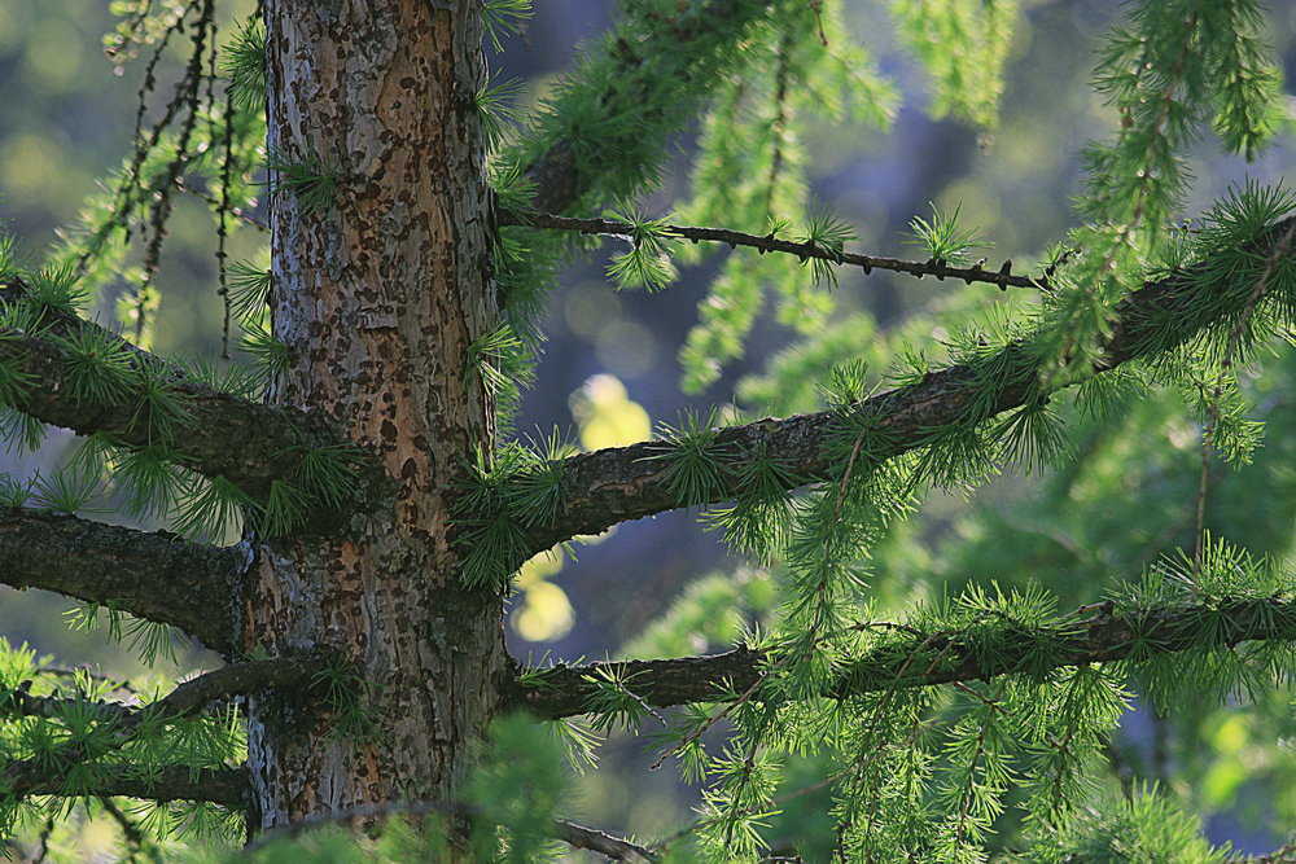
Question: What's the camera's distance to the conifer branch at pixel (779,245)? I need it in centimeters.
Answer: 72.2cm.

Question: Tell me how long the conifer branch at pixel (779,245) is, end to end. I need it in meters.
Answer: 0.310m.

